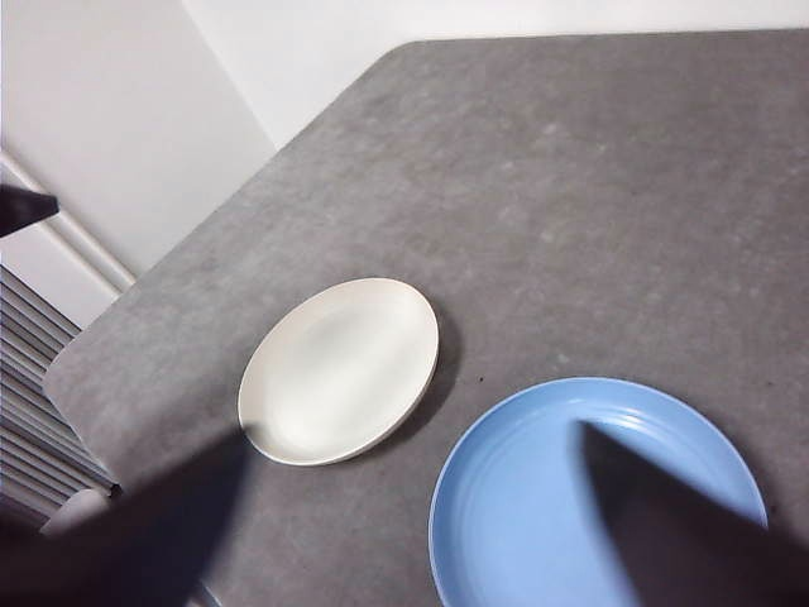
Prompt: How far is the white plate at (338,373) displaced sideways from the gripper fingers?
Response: 0.072 m to the left

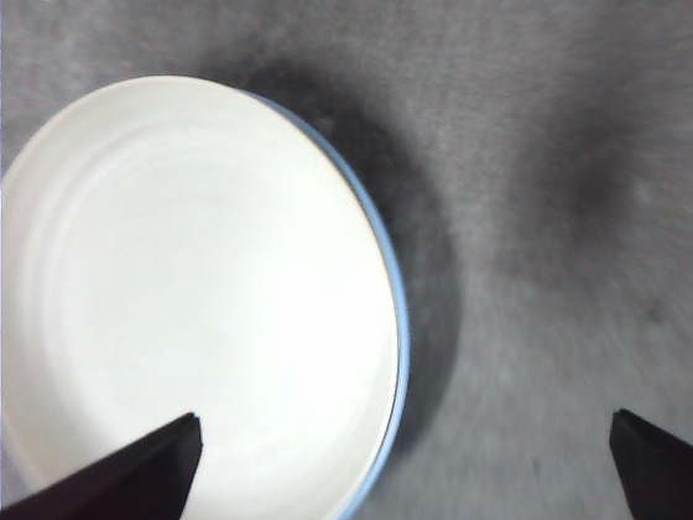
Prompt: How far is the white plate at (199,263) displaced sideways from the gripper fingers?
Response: 0.092 m to the left

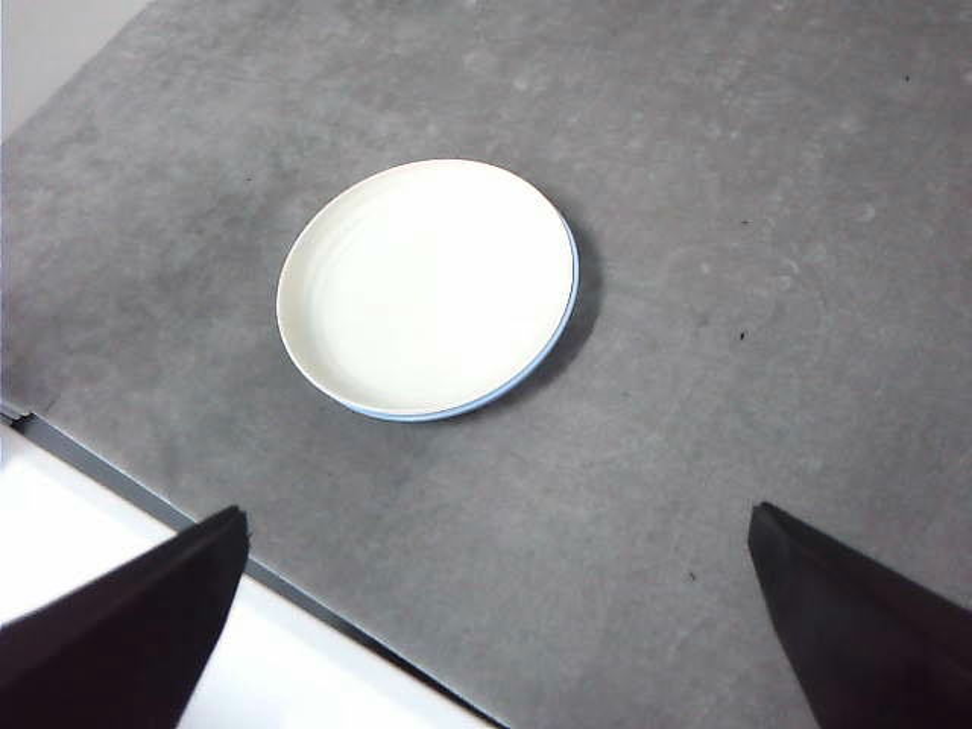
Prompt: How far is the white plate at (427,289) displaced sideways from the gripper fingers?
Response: 0.050 m to the left

